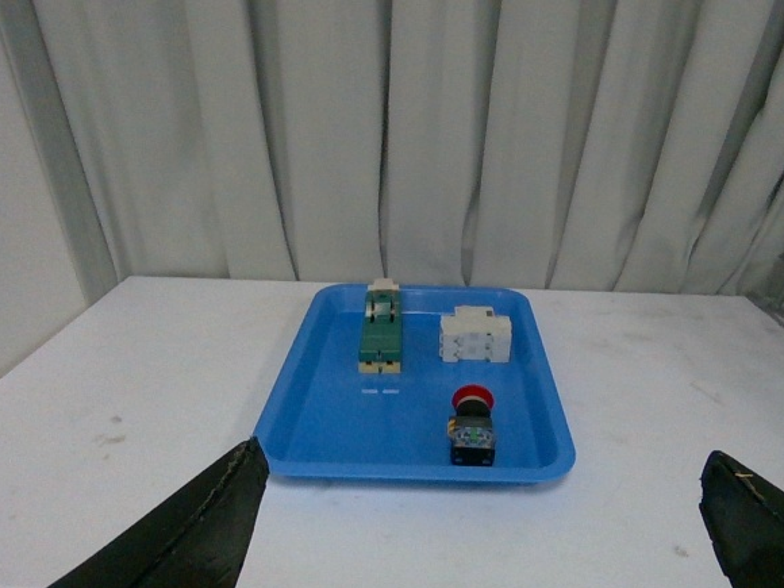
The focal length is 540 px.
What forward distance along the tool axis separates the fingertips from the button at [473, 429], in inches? About 10.6 in
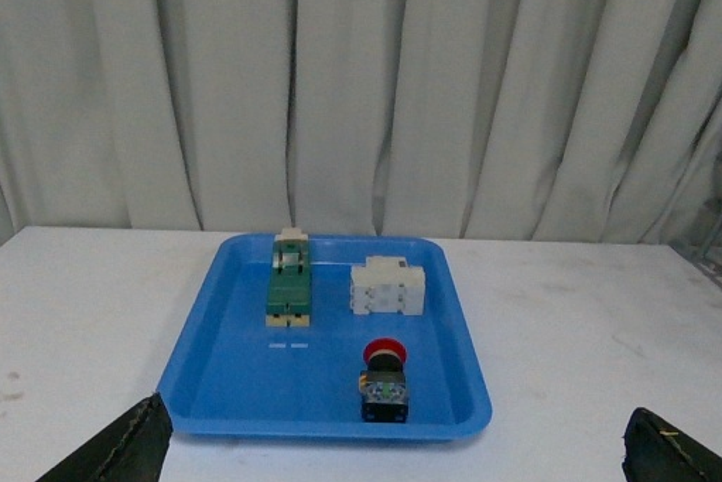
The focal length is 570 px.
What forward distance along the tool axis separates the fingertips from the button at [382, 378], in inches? About 11.0 in
